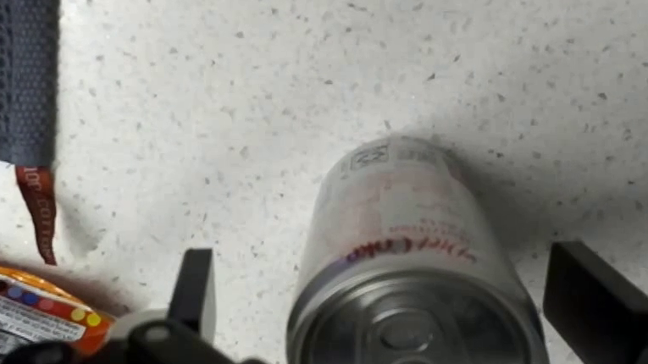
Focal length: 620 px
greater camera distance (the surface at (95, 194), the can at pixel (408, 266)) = surface at (95, 194)
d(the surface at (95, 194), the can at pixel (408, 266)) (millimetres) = 146
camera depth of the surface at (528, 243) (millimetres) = 223
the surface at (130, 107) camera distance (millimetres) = 217
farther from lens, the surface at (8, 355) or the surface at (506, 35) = surface at (506, 35)
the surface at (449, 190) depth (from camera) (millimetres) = 168
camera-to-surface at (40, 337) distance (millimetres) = 222
